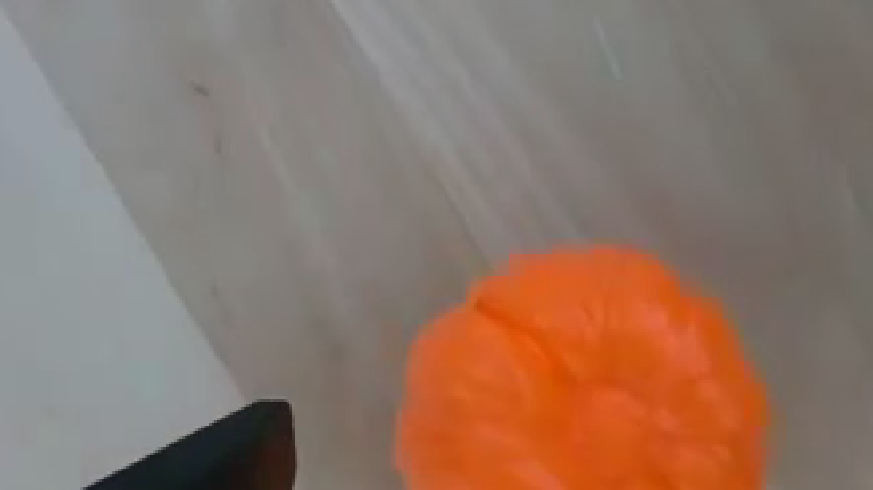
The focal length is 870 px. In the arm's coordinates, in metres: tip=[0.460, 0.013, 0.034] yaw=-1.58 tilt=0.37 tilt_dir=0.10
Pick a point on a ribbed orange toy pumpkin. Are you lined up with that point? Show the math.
Ribbed orange toy pumpkin: at (582, 408)
Where the gripper would land: (596, 446)
Offset right in the picture ≈ -0.002 m
Offset up in the picture ≈ 0.005 m
Picture right, in the arm's axes = (cos(yaw), sin(yaw)) = (cos(-1.58), sin(-1.58)) = (-0.009, -1.000)
Picture up, in the arm's axes = (-sin(yaw), cos(yaw)) = (1.000, -0.009)
Move = offset right × picture right + offset up × picture up = -0.002 × (-0.009, -1.000) + 0.005 × (1.000, -0.009) = (0.005, 0.002) m
New position = tip + move = (0.460, 0.013) + (0.005, 0.002) = (0.465, 0.015) m
Length of the move = √(0.005² + 0.002²) = 0.005 m
Lined up (within 0.02 m)? 0.005 < 0.02, so yes
